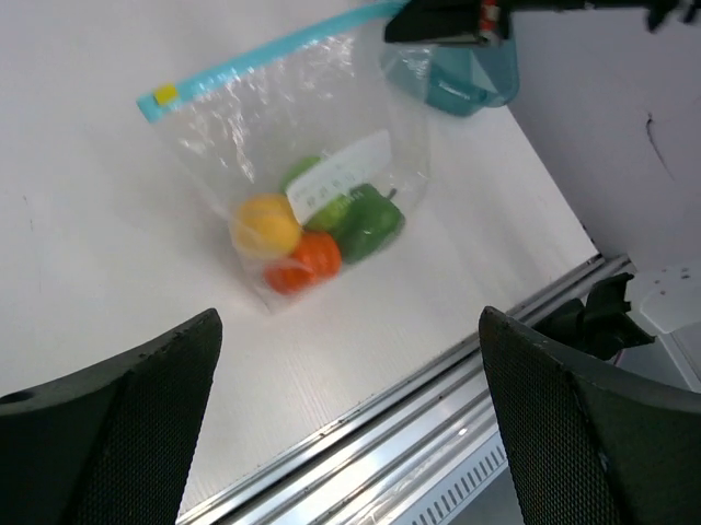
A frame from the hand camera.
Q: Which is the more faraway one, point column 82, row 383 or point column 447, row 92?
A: Point column 447, row 92.
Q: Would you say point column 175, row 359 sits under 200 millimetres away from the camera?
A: Yes.
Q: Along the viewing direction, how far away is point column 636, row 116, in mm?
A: 716 millimetres.
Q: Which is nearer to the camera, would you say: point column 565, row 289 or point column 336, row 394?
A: Point column 336, row 394.
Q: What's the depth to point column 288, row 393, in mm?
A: 434 millimetres.
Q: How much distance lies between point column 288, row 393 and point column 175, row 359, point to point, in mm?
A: 341 millimetres.
